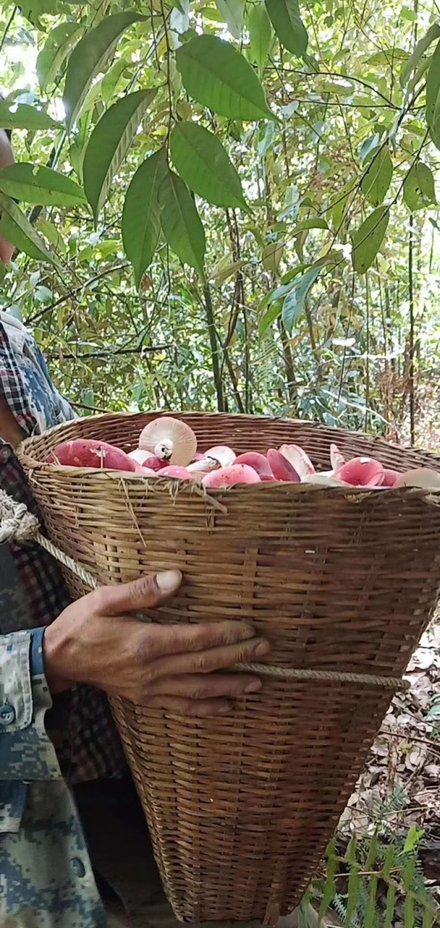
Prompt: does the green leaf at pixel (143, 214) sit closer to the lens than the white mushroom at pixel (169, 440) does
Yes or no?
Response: yes

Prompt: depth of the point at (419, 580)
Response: 85.8 cm

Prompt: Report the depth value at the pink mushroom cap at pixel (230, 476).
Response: 97.6 cm

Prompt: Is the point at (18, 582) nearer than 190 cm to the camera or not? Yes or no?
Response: yes

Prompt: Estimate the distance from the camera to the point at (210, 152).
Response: 78.2 cm

